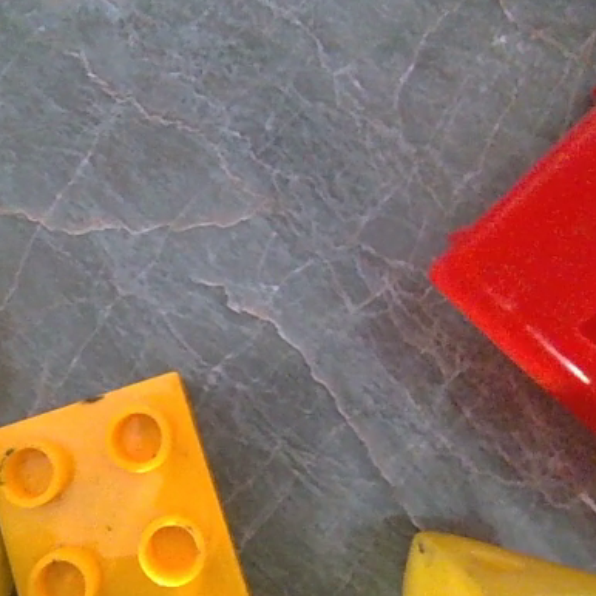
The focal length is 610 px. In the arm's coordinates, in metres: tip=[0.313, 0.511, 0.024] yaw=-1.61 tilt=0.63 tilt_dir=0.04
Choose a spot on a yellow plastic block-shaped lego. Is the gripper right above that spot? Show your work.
Yellow plastic block-shaped lego: pixel (133, 593)
Going straight down, the gripper lands at: (212, 561)
Error right in the picture ≈ -0.010 m
Error up in the picture ≈ -0.002 m
Picture right, in the arm's axes = (cos(yaw), sin(yaw)) = (cos(-1.61), sin(-1.61)) = (-0.039, -0.999)
Picture up, in the arm's axes = (-sin(yaw), cos(yaw)) = (0.999, -0.039)
Move = error right × picture right + error up × picture up = -0.010 × (-0.039, -0.999) + (-0.002) × (0.999, -0.039) = (-0.002, 0.010) m
New position = tip + move = (0.313, 0.511) + (-0.002, 0.010) = (0.311, 0.521) m
Length of the move = √((-0.002)² + 0.010²) = 0.010 m
Lined up (within 0.02 m)? 0.010 < 0.02, so yes
